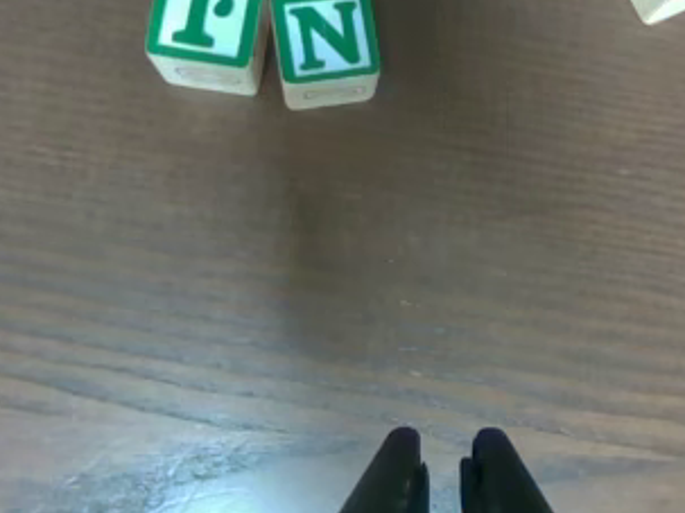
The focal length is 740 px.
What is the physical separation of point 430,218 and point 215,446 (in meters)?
0.099

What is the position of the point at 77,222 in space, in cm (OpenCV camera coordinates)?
(-8.2, -1.1, 24.2)

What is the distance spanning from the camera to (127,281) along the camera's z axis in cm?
24.1

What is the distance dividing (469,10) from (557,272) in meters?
0.096

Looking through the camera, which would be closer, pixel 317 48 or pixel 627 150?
pixel 317 48

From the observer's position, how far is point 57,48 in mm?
245

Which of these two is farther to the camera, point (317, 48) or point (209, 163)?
point (209, 163)

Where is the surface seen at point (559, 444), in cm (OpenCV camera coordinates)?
(7.2, 6.2, 24.1)

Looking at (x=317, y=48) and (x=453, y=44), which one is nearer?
(x=317, y=48)

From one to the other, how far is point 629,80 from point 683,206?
0.049m

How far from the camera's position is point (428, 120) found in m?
0.246

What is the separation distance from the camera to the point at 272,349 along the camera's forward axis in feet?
0.791

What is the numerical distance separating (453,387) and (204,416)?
79mm

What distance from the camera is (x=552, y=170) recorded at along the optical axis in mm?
245

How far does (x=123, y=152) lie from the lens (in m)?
0.243

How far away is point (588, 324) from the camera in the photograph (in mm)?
243

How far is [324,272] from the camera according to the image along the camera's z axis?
0.243 m

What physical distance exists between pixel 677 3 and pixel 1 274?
0.234m

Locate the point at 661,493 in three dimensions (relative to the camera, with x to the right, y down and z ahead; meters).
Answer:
(0.107, 0.080, 0.240)

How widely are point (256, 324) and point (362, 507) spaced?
168 millimetres

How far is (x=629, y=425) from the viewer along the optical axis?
241 mm
